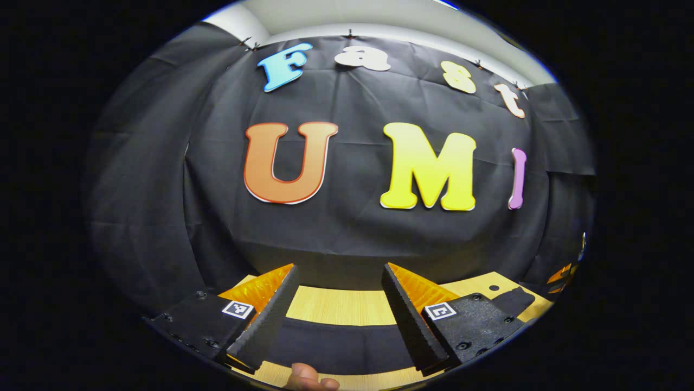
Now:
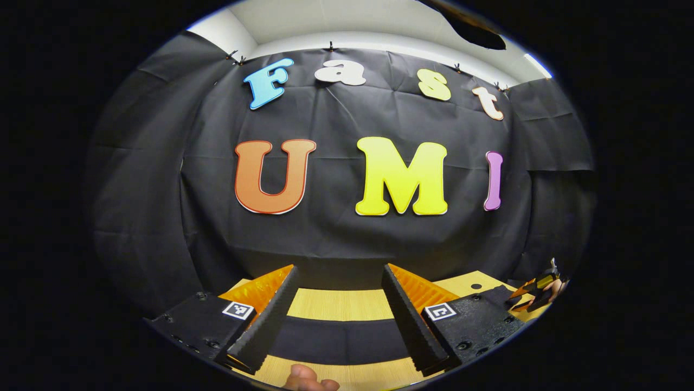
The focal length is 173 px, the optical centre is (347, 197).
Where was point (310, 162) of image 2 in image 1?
[330, 146]
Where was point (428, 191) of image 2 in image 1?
[457, 184]
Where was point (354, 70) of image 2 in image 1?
[377, 56]
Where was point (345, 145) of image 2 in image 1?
[370, 130]
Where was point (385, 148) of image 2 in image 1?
[414, 135]
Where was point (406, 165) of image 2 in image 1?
[436, 155]
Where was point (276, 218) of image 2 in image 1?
[290, 208]
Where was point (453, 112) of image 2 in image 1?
[478, 105]
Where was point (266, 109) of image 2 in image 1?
[281, 92]
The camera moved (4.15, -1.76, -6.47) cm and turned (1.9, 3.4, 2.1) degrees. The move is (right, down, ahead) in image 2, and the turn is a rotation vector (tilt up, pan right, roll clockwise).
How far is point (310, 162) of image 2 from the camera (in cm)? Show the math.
In image 1: (330, 146)
Lens distortion: too large to triangulate
Depth ~ 57.0 cm
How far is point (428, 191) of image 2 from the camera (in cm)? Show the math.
In image 1: (457, 184)
Lens distortion: too large to triangulate
Depth ~ 59.5 cm
